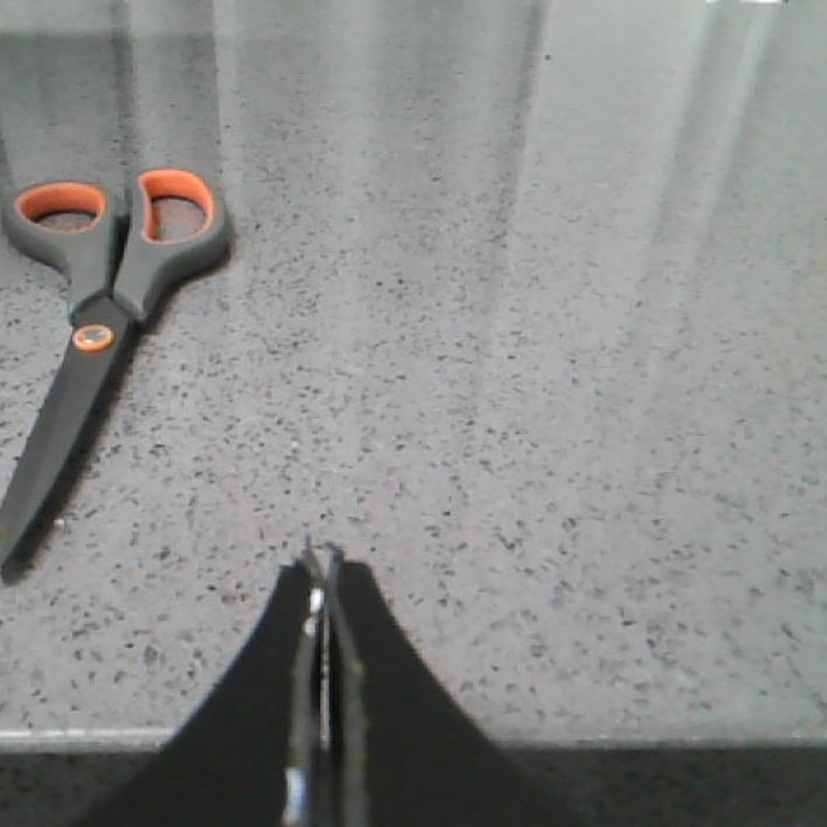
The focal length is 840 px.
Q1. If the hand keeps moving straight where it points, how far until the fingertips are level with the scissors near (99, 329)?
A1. 0.097m

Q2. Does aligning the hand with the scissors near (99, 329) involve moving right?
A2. nope

